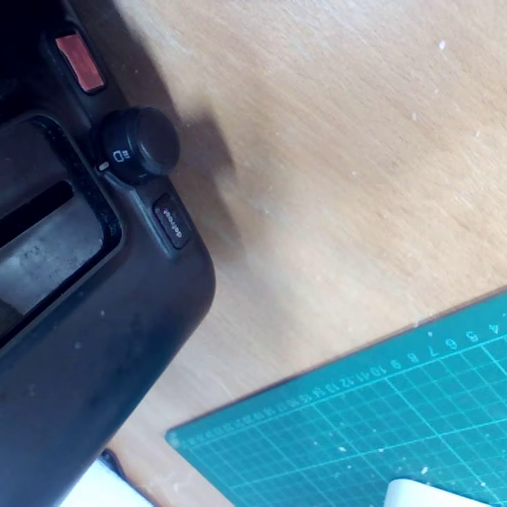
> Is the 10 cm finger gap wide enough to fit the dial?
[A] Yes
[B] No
A
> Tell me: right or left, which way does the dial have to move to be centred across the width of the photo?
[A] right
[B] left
A
